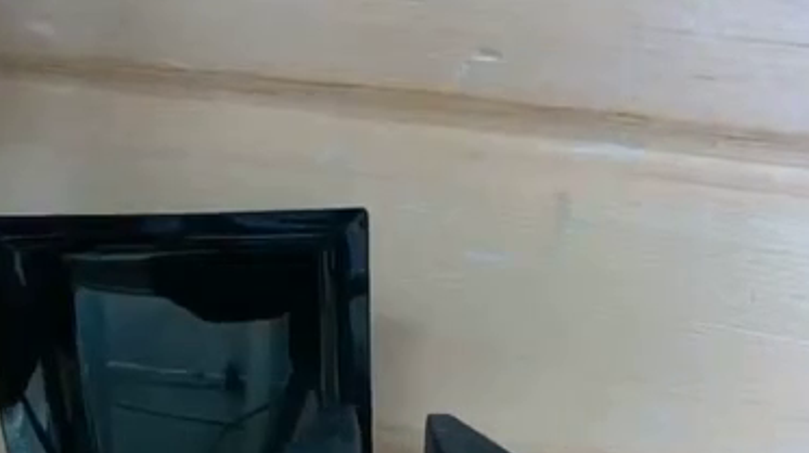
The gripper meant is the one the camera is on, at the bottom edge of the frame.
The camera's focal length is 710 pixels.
[request] How far is the square plate at x=172, y=365 from where the picture was taken? Reply in plain English.
[reply] Somewhere near 11.9 cm.
[request] Where is the square plate at x=172, y=365 left-right relative to the gripper fingers, and how far? Reply in plain English.
[reply] Close to 3.7 cm left.
[request] Find how much the square plate at x=172, y=365 is above or below the end effector axis, per the wrist camera. Reply in plain English.
[reply] It's 0.7 cm up.
